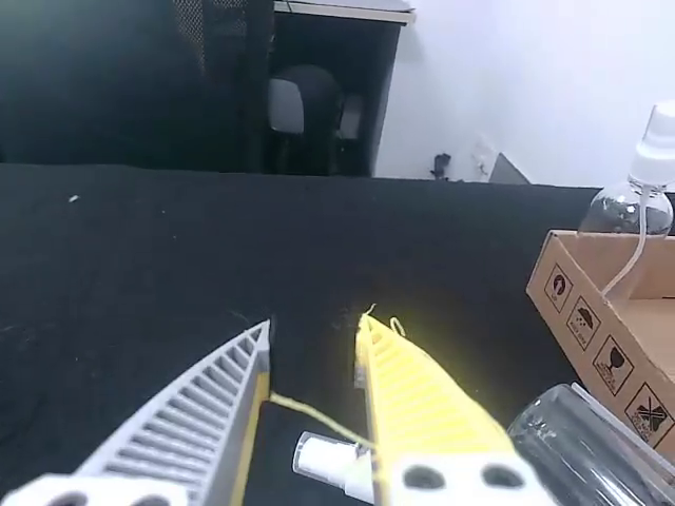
For this image, determine the depth of pixel (x=126, y=210). In cm, please. 47.3 centimeters.
Estimate the camera's range to pixel (x=443, y=43). In cm, please. 152.1 centimeters.
If I'm looking through this camera, how far away is pixel (x=577, y=337)? In cm, please. 33.8 centimeters.
Please determine whether pixel (x=89, y=82) is closer to the camera than pixel (x=619, y=91). Answer yes or no. Yes.
Between pixel (x=91, y=103) and pixel (x=312, y=481), which is further from where the shot was taken? Pixel (x=91, y=103).
How much is the distance from pixel (x=619, y=91) to pixel (x=126, y=210)? In cm, please. 96.1 centimeters.
